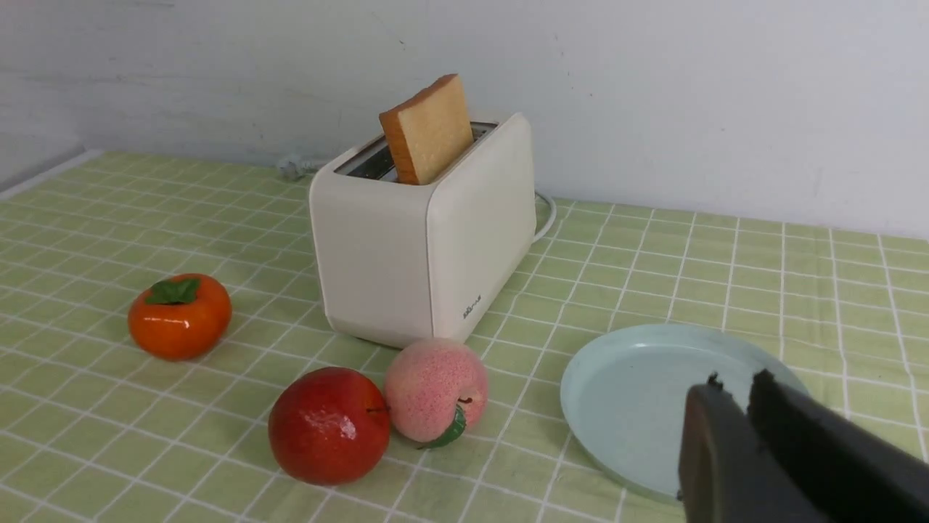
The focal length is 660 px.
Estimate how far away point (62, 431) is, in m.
0.54
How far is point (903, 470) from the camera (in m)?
0.08
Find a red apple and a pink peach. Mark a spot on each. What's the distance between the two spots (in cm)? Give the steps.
Red apple: at (330, 416), depth ≈ 43.8 cm
Pink peach: at (437, 373), depth ≈ 46.6 cm
Difference across the image ≈ 7.3 cm
Depth difference = 46.6 - 43.8 = 2.8 cm
Total distance = √(difference across the image² + depth difference²) = √(7.3² + 2.8²) = 7.8 cm
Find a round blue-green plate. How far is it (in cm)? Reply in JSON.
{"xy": [633, 371], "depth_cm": 55.3}
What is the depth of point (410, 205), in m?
0.49
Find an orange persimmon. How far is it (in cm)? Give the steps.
Pixel: (182, 309)
Edges: (167, 280), (194, 356)
Apparent size = √((194 - 167)² + (356 - 280)²) = 81 px
True size ≈ 7.4 cm
Depth = focal length × true size / apparent size = 660 × 7.4 / 81 = 60.3 cm
